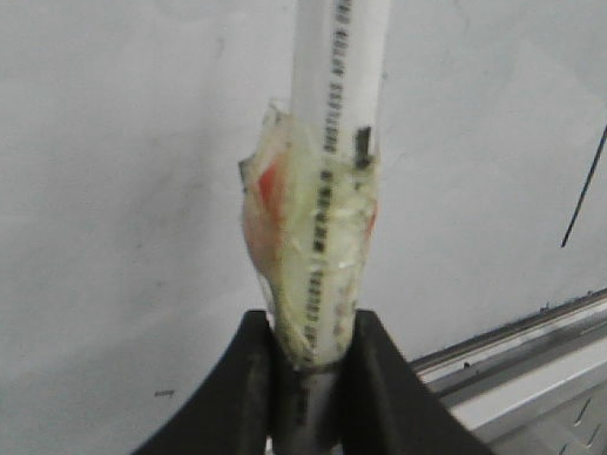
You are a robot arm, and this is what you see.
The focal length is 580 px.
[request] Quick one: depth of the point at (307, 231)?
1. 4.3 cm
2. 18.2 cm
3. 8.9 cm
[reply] 3
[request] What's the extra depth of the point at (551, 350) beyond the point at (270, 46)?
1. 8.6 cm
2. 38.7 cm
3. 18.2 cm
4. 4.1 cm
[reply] 3
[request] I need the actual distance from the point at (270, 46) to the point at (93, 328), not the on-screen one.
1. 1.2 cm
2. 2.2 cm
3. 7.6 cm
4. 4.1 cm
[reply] 3
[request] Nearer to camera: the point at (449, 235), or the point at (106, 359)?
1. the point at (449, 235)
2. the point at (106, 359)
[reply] 2
